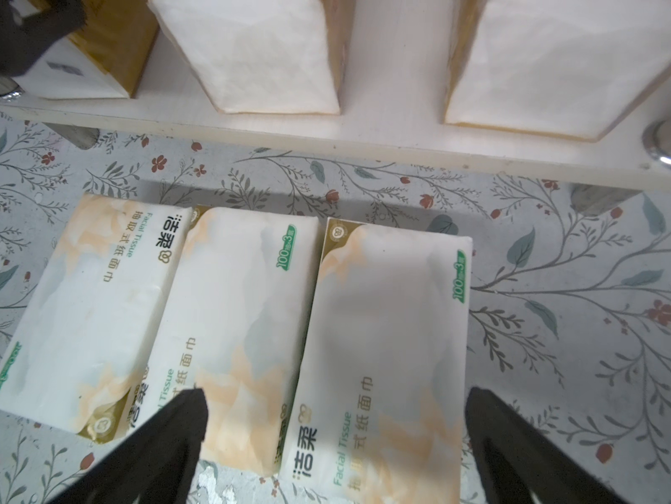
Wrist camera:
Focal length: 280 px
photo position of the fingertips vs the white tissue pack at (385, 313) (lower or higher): lower
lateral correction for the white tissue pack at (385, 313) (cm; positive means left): -2.6
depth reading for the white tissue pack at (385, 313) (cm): 15.2
